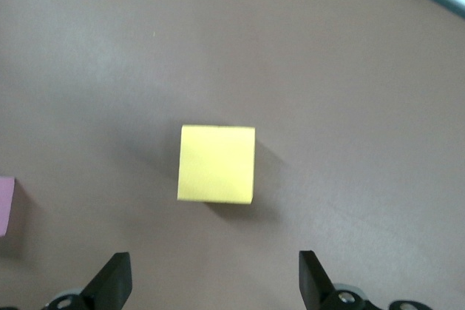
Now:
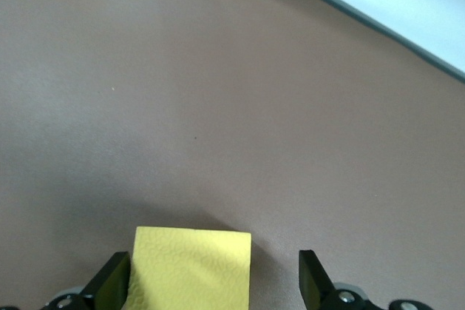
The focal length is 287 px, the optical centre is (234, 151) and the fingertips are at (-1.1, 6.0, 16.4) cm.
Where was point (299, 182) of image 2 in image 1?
[298, 101]
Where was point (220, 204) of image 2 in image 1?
[238, 117]
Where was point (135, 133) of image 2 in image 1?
[173, 68]
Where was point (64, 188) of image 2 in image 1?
[128, 110]
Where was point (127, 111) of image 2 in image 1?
[166, 51]
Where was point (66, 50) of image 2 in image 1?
[115, 4]
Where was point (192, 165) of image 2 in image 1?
[216, 89]
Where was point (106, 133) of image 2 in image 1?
[152, 69]
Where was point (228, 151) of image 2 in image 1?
[243, 78]
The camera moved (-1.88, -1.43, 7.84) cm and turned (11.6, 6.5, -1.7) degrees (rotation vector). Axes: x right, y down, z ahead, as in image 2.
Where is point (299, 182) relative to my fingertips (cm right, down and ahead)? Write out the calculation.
Match in image 1: (298, 101)
Lens distortion: small
With the camera's turn undone = (298, 101) rotated by (-11.6, -6.5, 1.7) degrees = (264, 161)
Shift in x = 264 - 299 = -35 px
Pixels from centre = 264 - 234 = 30 px
Depth = (focal length * move right - pixels from centre * move ahead) / shift = (287 * (-1.88) - 30 * 7.84) / (-35) = (-539.56 - 235.2) / (-35) = -774.76 / (-35) = 22.1 cm
Right of the camera = (x - centre x) * depth / focal length = (299 - 234) * 22.1 / 287 = 5.0 cm
Down from the camera = (y - centre y) * depth / focal length = (182 - 151) * 22.1 / 287 = 2.4 cm
Offset = (right, down, depth) - fingertips = (5.0, 2.4, 22.1) - (-1.1, 6.0, 16.4) = (6.1, -3.6, 5.7) cm
If I closed now, would that point be between the fingertips? no
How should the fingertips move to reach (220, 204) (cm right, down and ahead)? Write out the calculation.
Match in image 1: (238, 117)
Lens distortion: small
With the camera's turn undone = (238, 117) rotated by (-11.6, -6.5, 1.7) degrees = (205, 175)
Shift in y = 175 - 204 = -29 px
Pixels from centre = 175 - 151 = 24 px
Depth = (focal length * move down - pixels from centre * move ahead) / shift = (287 * (-1.43) - 24 * 7.84) / (-29) = (-410.41 - 188.16) / (-29) = -598.57 / (-29) = 20.6 cm
Right of the camera = (x - centre x) * depth / focal length = (220 - 234) * 20.6 / 287 = -1.0 cm
Down from the camera = (y - centre y) * depth / focal length = (204 - 151) * 20.6 / 287 = 3.8 cm
Offset = (right, down, depth) - fingertips = (-1.0, 3.8, 20.6) - (-1.1, 6.0, 16.4) = (0.1, -2.2, 4.2) cm
If I closed now, would that point be between the fingertips? no
